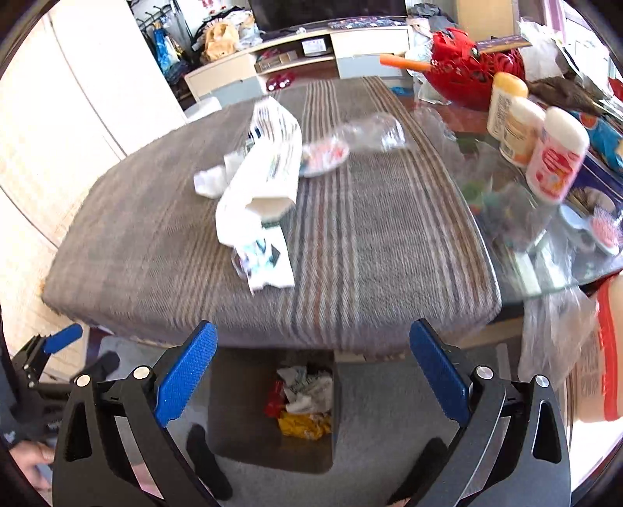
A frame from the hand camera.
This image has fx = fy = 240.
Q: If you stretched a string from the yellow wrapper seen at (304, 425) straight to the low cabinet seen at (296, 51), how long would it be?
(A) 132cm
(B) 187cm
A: B
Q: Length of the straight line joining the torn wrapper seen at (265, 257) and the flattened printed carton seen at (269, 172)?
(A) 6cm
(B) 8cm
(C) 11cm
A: B
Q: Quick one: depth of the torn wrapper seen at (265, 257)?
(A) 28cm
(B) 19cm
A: B
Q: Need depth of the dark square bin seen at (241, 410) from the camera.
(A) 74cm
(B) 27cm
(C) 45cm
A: C
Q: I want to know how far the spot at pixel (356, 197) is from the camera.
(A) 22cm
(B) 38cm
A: A
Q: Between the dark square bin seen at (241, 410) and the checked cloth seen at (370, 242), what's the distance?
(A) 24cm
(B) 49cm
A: B
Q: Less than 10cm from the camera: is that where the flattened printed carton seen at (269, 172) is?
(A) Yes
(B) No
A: B
